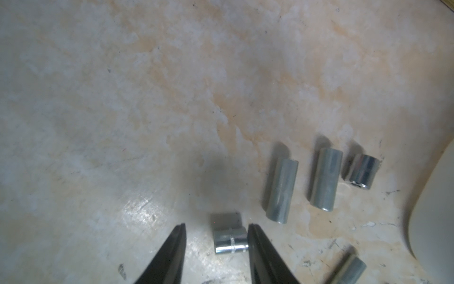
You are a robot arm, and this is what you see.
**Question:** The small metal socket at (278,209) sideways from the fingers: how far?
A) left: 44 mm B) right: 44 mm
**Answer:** B

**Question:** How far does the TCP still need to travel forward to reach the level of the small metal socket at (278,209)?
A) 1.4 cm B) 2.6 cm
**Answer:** B

